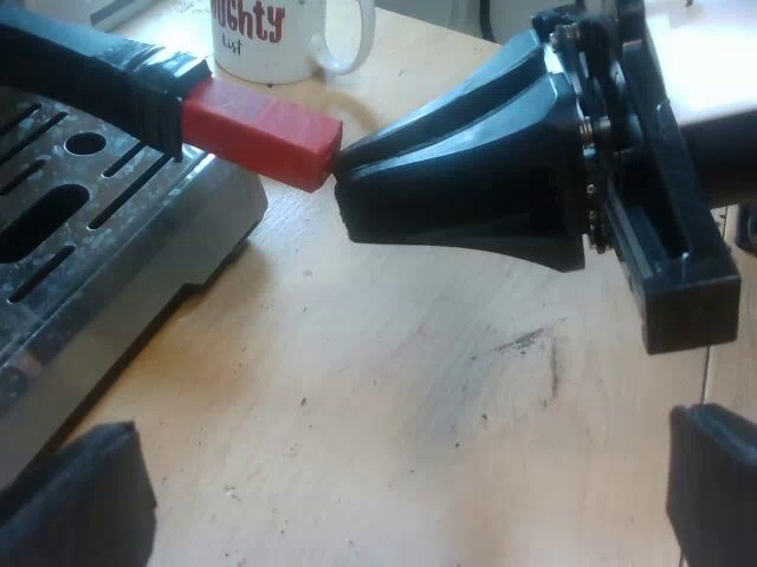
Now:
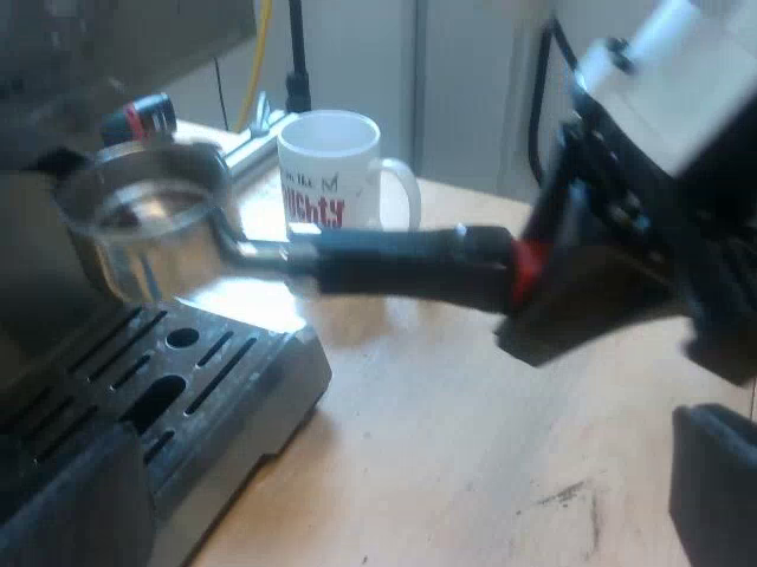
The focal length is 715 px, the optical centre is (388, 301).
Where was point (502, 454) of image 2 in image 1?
[456, 298]
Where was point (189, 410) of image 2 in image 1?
[94, 224]
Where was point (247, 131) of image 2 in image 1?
out of view
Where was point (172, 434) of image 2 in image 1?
[71, 249]
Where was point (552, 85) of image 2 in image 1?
out of view
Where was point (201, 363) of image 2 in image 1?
[108, 173]
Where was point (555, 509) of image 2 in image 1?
[512, 356]
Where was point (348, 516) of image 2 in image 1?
[284, 357]
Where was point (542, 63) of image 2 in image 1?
out of view
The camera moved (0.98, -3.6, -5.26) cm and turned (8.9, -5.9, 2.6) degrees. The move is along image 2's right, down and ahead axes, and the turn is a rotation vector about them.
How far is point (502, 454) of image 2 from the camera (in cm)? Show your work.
Match in image 1: (456, 298)
Lens distortion: small
With the camera's turn undone = (456, 298) rotated by (-8.9, 5.9, -2.6) degrees = (535, 406)
Parallax in y = 406 − 454 = -48 px
Pixels from centre = 406 − 301 = 105 px
Depth = (focal length × move down − pixels from centre × move ahead) / parallax = (715 × (-3.6) − 105 × (-5.26)) / (-48) = (-2574 − (-552.3)) / (-48) = -2021.7 / (-48) = 42.1 cm
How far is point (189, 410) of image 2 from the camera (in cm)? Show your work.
Match in image 1: (94, 224)
Lens distortion: small
With the camera's turn undone = (94, 224) rotated by (-8.9, 5.9, -2.6) degrees = (177, 347)
Parallax in y = 347 − 410 = -63 px
Pixels from centre = 347 − 301 = 46 px
Depth = (focal length × move down − pixels from centre × move ahead) / parallax = (715 × (-3.6) − 46 × (-5.26)) / (-63) = (-2574 − (-241.96)) / (-63) = -2332.04 / (-63) = 37.0 cm
